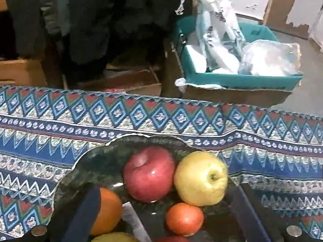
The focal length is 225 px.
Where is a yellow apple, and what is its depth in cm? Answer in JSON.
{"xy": [201, 178], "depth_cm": 24.1}
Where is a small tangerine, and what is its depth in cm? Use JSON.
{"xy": [185, 220], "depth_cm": 25.6}
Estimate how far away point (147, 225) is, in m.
0.287
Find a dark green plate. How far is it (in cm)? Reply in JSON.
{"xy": [102, 154], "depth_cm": 31.3}
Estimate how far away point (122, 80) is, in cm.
76.3
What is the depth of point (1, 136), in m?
0.327
